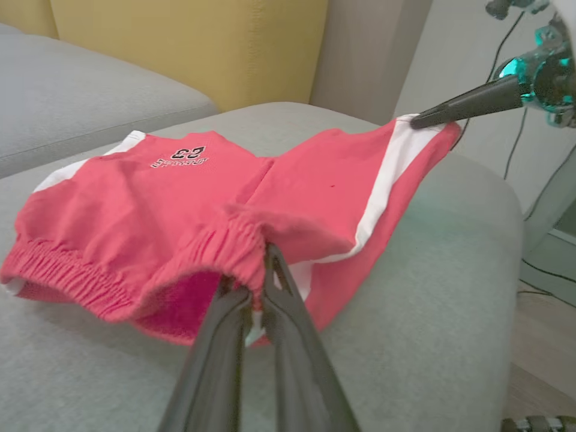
From where the picture was taken, the spot at [545, 174] is about 923 mm away.
The distance from the camera to the spot at [144, 170] is 281 mm.
From the lens, the spot at [37, 235] is about 172 mm away.
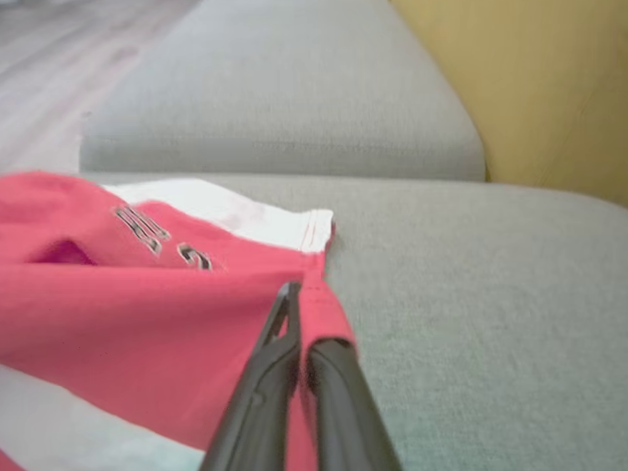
From where the picture was taken, the spot at [549, 103] is about 420 mm away.
The distance from the camera to the spot at [32, 231] is 185 mm.
From the lens, the spot at [344, 144] is about 445 mm away.
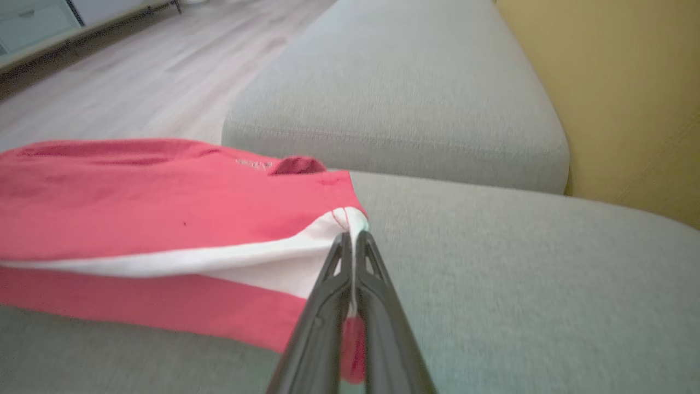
From where the picture was taken, the spot at [482, 259] is about 203 mm away.
The distance from the camera to the spot at [405, 129] is 378 mm.
From the lens, the spot at [126, 88] is about 1302 mm away.
